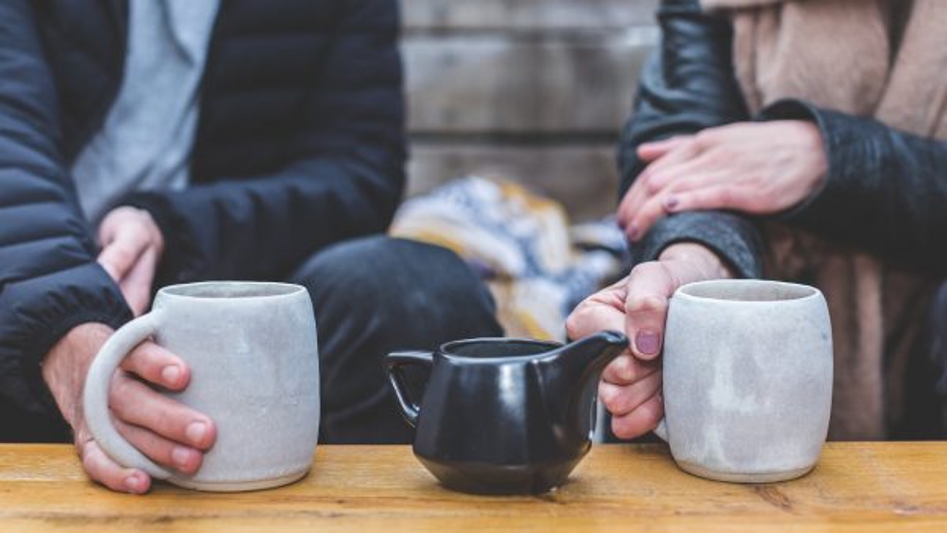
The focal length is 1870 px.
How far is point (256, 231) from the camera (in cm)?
143.5
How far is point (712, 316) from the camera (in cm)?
97.4
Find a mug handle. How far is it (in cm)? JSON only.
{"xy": [101, 395], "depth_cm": 95.6}
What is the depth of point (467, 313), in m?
1.35
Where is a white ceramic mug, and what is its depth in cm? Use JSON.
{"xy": [228, 380], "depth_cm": 96.0}
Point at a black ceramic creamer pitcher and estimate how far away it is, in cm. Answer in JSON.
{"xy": [505, 410], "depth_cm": 93.4}
